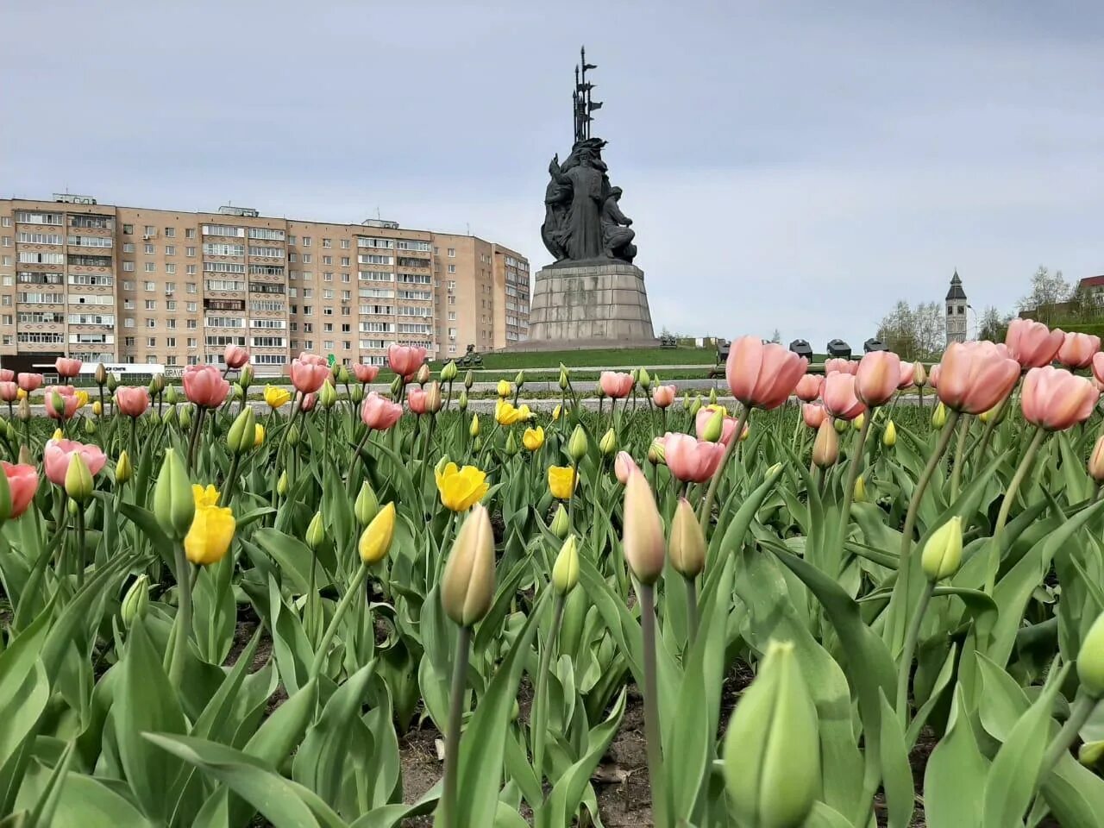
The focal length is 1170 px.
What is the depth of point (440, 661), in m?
0.926
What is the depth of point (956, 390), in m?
0.887
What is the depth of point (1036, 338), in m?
1.135
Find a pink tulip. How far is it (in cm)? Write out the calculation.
Position in the image: (762, 373)
Endpoints: (726, 365), (799, 379)
Size in the image = √((799 - 726)² + (379 - 365)²) = 74 px
Physical size ≈ 5.7 cm
Distance from the camera = focal length × physical size / size in the image = 1170 × 5.7 / 74 = 90.1 cm
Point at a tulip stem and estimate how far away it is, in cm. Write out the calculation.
Position in the image: (543, 691)
Endpoints: (536, 781), (556, 592)
Size in the image = √((556 - 536)² + (781 - 592)²) = 190 px
Physical size ≈ 13.9 cm
Distance from the camera = focal length × physical size / size in the image = 1170 × 13.9 / 190 = 85.6 cm
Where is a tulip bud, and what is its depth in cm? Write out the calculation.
Position in the image: (470, 570)
Endpoints: (461, 626), (480, 504)
Size in the image = √((480 - 461)² + (626 - 504)²) = 123 px
Physical size ≈ 6.1 cm
Distance from the camera = focal length × physical size / size in the image = 1170 × 6.1 / 123 = 58.0 cm
